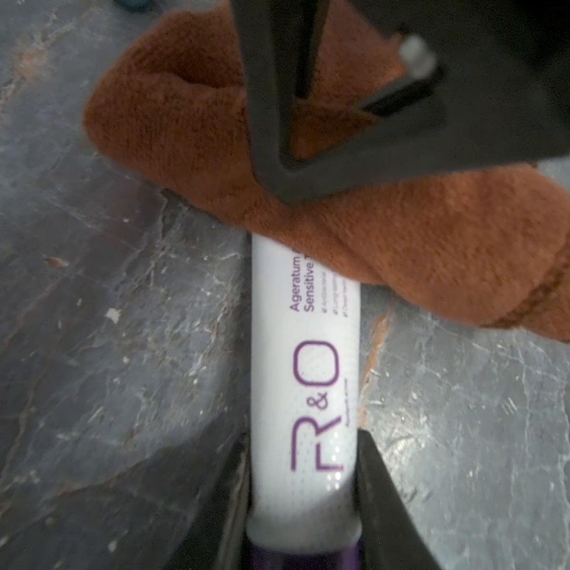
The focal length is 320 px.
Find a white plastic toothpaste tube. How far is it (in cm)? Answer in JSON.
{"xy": [302, 521], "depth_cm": 7.1}
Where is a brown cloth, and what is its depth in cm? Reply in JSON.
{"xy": [473, 242], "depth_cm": 8.1}
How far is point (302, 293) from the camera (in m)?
0.090
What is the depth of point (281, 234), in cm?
9.8
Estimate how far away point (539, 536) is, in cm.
10.9
